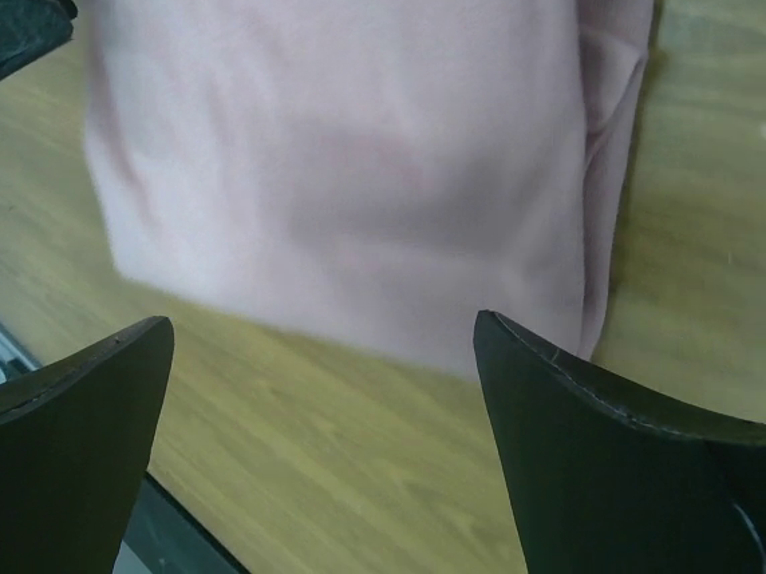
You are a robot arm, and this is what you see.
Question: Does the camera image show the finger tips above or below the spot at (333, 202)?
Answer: The finger tips appear below the spot at (333, 202) in the camera image.

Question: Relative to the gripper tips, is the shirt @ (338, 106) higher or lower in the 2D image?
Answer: The shirt @ (338, 106) is higher in the 2D image.

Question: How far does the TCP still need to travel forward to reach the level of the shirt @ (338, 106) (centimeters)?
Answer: It's 7.9 centimeters.

